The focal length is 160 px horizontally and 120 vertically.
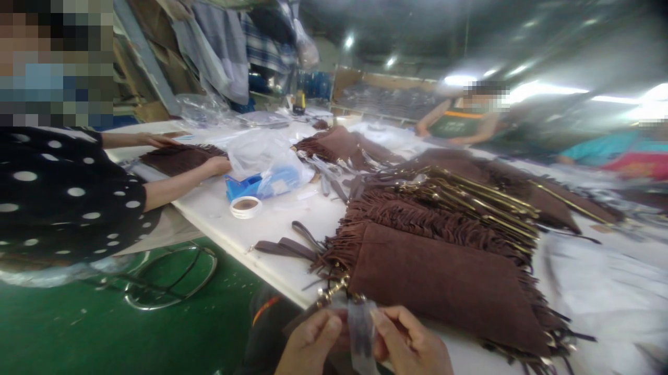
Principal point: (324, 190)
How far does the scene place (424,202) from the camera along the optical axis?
1.513 ft

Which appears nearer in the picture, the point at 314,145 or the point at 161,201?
the point at 161,201

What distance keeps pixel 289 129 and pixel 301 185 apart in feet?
2.777

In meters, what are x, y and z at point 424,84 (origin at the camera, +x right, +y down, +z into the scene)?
(1.396, -1.958, 2.270)

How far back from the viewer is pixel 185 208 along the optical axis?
46.8cm

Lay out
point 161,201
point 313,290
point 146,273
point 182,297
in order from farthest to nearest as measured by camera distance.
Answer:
point 146,273
point 182,297
point 161,201
point 313,290

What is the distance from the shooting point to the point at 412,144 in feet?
3.844

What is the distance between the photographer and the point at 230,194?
46.5 centimetres

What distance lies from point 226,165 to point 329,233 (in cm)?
44.0

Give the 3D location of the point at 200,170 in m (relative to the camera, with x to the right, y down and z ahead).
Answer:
(-0.355, -0.073, 0.467)

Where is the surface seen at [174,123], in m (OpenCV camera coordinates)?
(-0.845, -0.494, 0.914)

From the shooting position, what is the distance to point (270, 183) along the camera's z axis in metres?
0.467

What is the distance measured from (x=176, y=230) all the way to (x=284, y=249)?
459 mm

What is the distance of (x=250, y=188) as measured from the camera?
47.5 centimetres

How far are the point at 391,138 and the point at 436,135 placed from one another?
2.687 feet

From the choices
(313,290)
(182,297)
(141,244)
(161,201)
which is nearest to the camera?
(313,290)

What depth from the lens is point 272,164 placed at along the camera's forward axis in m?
0.442

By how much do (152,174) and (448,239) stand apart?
0.893 metres

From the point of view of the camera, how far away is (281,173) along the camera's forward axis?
1.570 feet

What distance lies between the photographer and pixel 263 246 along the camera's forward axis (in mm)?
344

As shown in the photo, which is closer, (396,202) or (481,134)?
(396,202)

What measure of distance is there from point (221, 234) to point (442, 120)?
6.361 feet

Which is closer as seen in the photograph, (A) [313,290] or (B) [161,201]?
(A) [313,290]
